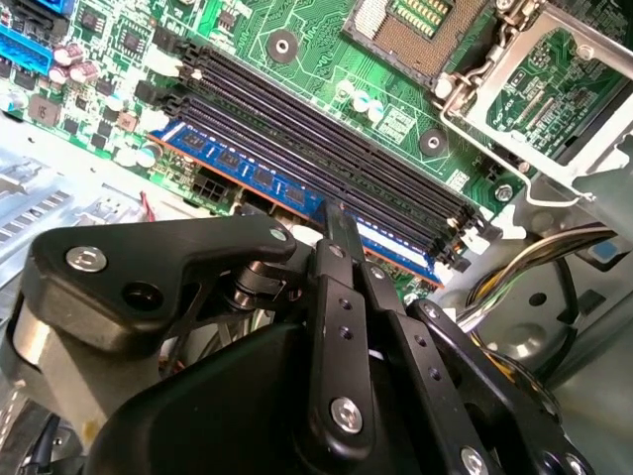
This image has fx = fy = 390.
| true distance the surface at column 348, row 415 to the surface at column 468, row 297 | 175 mm |
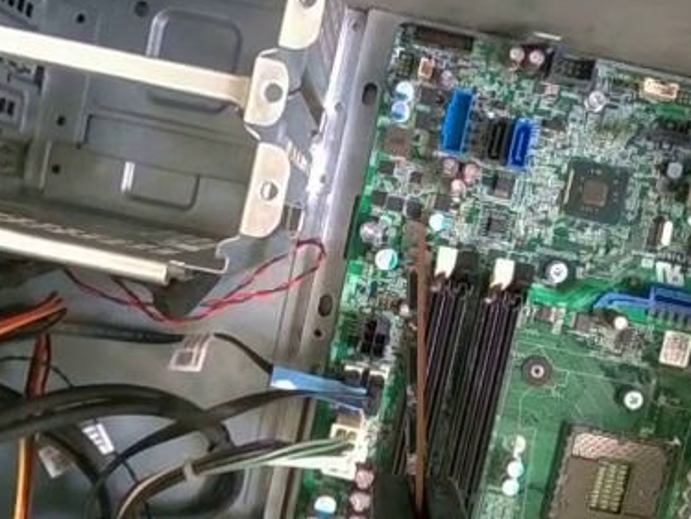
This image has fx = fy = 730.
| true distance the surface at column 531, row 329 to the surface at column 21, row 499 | 188 mm |
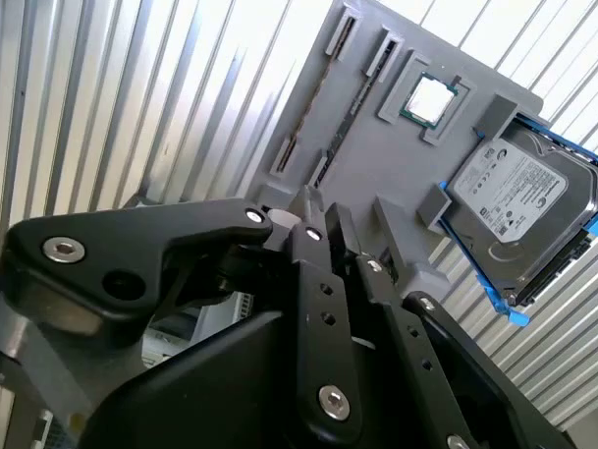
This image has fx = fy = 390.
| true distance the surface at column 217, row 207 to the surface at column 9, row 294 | 49 mm |
